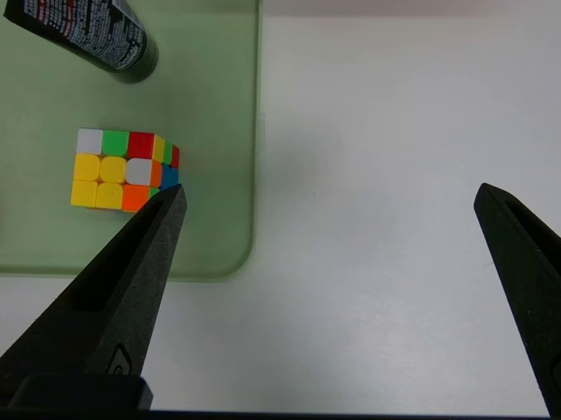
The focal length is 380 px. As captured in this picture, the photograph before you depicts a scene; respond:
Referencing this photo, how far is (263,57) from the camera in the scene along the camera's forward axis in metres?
0.324

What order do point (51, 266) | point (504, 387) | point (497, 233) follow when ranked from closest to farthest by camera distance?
point (497, 233) → point (504, 387) → point (51, 266)

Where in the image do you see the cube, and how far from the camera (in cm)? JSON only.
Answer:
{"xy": [120, 168], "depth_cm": 26.7}

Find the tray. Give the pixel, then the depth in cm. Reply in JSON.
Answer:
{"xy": [211, 88], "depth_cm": 32.4}

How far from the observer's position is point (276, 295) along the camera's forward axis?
1.022ft

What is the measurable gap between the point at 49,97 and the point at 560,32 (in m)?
0.439

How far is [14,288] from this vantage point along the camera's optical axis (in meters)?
0.325

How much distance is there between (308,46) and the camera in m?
0.322

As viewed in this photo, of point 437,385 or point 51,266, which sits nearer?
point 437,385

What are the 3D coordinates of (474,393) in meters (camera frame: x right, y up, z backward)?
(0.156, -0.148, -0.297)

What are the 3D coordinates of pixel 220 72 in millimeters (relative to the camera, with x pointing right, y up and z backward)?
(-51, 117, -324)

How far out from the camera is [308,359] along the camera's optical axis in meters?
0.307

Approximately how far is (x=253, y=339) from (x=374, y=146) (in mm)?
188

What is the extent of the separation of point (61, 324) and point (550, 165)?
358mm

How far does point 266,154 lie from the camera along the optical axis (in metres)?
0.319

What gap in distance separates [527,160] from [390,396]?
226 millimetres

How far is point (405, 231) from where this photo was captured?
0.308 metres

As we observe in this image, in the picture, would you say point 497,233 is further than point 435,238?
No

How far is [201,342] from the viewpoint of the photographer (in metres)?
0.313
